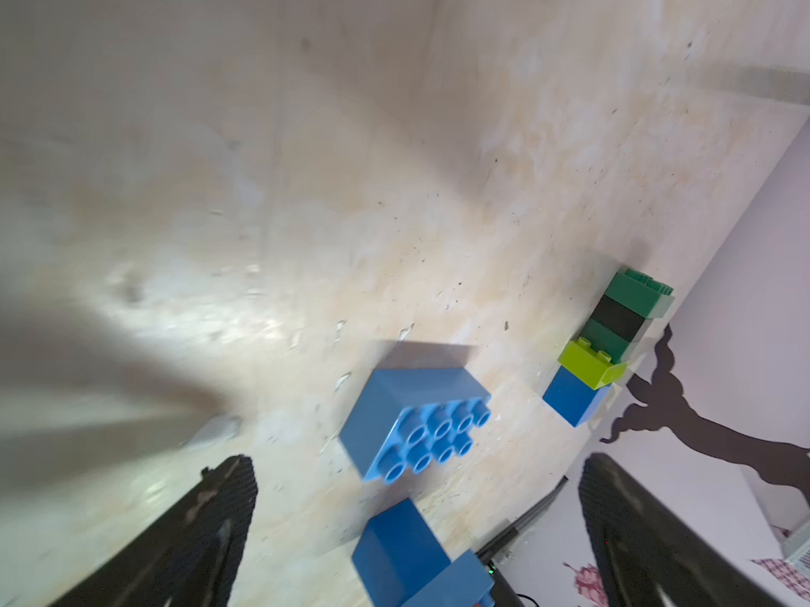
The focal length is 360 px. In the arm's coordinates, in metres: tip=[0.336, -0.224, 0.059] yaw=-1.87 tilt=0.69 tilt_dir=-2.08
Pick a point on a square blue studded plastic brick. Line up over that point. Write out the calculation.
Square blue studded plastic brick: at (418, 411)
Spot straight below the gripper: (338, 379)
Offset right in the image ≈ 0.020 m
Offset up in the image ≈ -0.015 m
Image right, in the arm's axes = (cos(yaw), sin(yaw)) = (cos(-1.87), sin(-1.87)) = (-0.295, -0.956)
Image up, in the arm's axes = (-sin(yaw), cos(yaw)) = (0.956, -0.295)
Move = offset right · image right + offset up · image up = 0.020 · (-0.295, -0.956) + (-0.015) · (0.956, -0.295) = (-0.020, -0.015) m
New position = tip + move = (0.336, -0.224) + (-0.020, -0.015) = (0.316, -0.239) m
Length of the move = √((-0.020)² + (-0.015)²) = 0.025 m
Lined up to begin with (within 0.02 m)? 0.025 ≥ 0.02, so no
